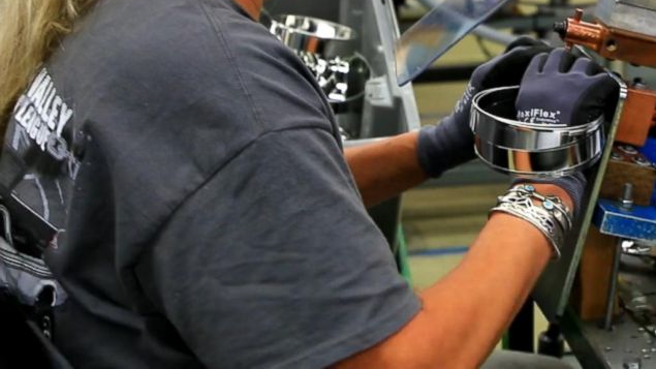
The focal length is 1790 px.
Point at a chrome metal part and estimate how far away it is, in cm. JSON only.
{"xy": [530, 139], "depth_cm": 157.1}
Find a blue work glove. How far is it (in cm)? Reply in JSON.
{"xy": [564, 102], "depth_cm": 158.2}
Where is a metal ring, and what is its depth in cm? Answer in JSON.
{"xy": [519, 131], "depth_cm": 157.6}
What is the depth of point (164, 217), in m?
1.350
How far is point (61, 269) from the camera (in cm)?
143.3
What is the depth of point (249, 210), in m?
1.350
